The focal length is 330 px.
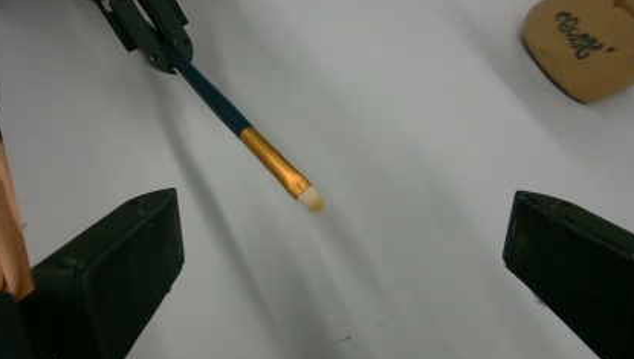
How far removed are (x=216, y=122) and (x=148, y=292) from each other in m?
0.138

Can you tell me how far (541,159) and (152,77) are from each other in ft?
0.801

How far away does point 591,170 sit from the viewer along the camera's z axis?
0.661ft

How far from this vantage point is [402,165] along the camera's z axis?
193 mm

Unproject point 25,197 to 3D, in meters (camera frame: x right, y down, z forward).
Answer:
(-0.152, 0.010, 0.170)

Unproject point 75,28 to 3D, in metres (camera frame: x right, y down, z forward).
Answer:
(-0.158, -0.099, 0.214)

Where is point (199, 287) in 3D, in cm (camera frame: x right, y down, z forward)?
(-5.7, 5.3, 16.0)

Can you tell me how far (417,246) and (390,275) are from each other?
2.2 cm

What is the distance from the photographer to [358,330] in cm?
15.8

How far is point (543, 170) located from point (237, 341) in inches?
7.71

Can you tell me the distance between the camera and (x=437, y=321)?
0.533 ft

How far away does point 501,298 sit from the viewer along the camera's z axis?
169mm

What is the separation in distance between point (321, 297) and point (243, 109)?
116 millimetres

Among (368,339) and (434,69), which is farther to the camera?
(434,69)

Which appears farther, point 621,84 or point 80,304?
point 621,84

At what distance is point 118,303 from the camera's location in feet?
0.201

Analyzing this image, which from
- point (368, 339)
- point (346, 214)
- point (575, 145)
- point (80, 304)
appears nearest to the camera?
point (80, 304)

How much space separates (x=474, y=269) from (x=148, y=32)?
19.9 cm

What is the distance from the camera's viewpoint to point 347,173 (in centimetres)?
18.9

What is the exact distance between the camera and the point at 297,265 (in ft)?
0.550

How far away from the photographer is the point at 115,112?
0.193m

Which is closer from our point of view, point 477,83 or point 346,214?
point 346,214

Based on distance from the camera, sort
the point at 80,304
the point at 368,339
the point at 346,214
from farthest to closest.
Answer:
the point at 346,214 > the point at 368,339 > the point at 80,304
